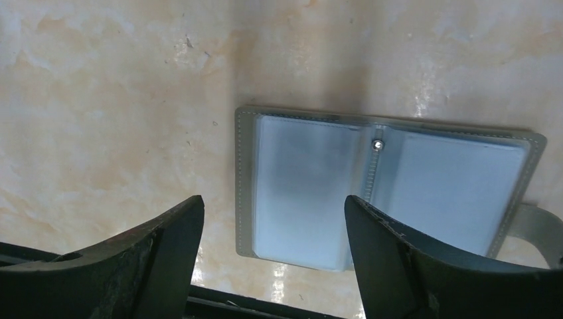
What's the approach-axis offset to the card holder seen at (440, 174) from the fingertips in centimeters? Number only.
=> 0.8
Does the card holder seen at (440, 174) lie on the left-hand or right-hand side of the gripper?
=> right
